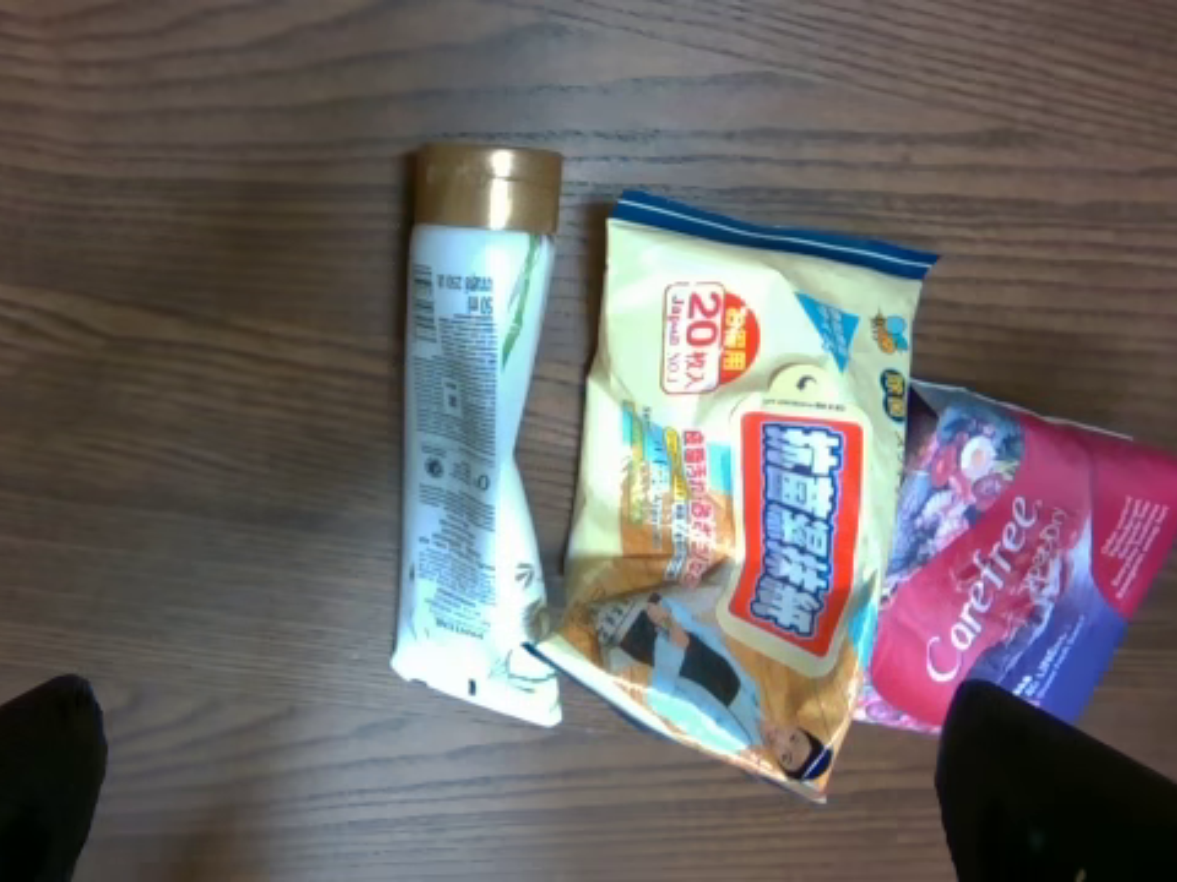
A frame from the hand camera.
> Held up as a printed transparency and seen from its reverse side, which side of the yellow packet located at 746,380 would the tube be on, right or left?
right
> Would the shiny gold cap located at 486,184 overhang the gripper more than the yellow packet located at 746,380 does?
no
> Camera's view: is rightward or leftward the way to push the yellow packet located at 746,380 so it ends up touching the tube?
leftward
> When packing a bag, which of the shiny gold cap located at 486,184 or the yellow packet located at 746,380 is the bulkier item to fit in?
the yellow packet
